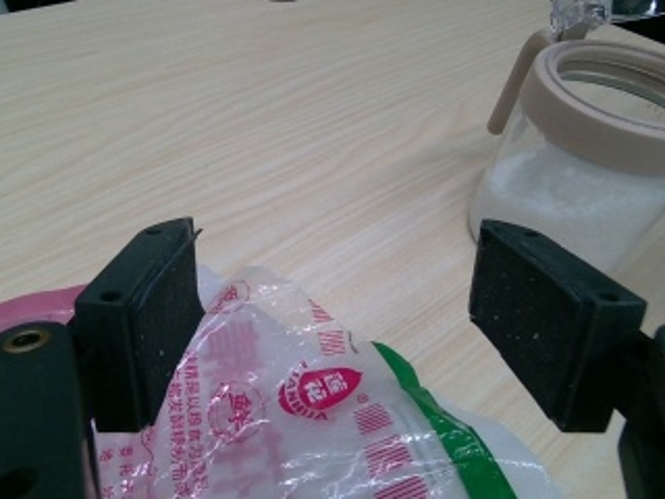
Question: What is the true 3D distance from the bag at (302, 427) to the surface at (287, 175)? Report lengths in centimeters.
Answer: 17 centimeters

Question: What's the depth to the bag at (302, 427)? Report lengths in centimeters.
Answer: 14 centimeters

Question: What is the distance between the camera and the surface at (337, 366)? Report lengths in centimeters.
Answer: 16 centimeters

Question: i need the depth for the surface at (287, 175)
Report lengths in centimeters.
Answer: 28 centimeters

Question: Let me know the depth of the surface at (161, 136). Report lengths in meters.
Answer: 0.29 meters

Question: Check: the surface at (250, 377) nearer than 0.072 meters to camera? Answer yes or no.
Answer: no

